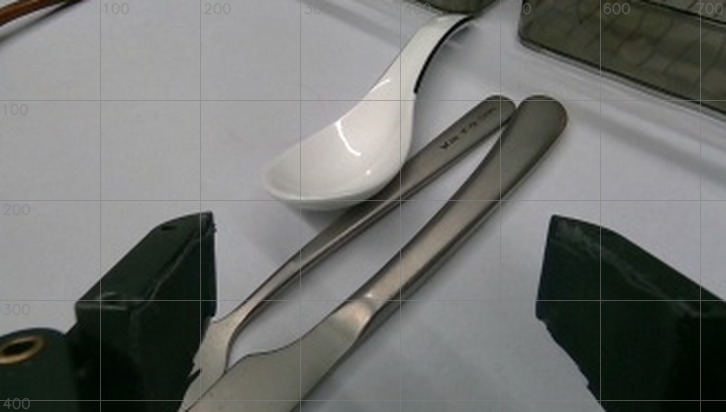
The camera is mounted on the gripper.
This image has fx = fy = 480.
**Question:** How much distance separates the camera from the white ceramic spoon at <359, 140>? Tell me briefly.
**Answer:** Roughly 0.171 meters.

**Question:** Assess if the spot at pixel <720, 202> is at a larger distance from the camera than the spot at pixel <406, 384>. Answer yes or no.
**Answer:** yes

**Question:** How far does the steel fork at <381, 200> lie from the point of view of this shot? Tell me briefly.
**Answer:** 0.159 meters, roughly.

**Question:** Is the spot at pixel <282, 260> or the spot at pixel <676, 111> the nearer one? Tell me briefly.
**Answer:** The spot at pixel <282, 260>, by the look of it.

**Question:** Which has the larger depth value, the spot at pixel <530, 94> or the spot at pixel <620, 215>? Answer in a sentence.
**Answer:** The spot at pixel <530, 94> is the more distant one.

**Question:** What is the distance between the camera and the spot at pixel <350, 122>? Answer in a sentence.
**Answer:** Its depth is about 0.177 meters.

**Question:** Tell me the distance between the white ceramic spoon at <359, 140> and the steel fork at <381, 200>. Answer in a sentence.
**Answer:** My estimate is 0.026 meters.

